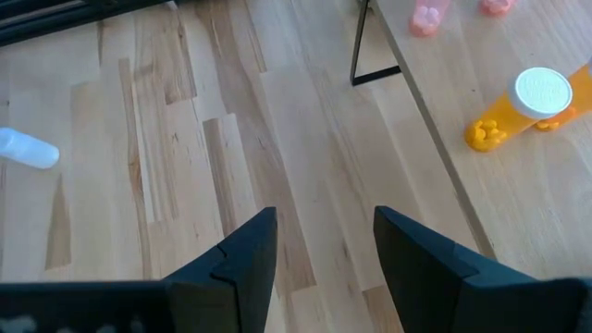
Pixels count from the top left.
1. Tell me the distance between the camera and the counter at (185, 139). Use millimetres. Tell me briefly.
Around 383 mm.
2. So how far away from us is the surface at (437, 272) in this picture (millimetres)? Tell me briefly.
Roughly 66 mm.
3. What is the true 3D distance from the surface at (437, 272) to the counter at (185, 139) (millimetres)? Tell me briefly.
Approximately 369 mm.
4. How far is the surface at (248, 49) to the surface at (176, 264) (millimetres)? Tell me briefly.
About 294 mm, straight-line.
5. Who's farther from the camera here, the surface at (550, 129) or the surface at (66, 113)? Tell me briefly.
The more distant is the surface at (66, 113).
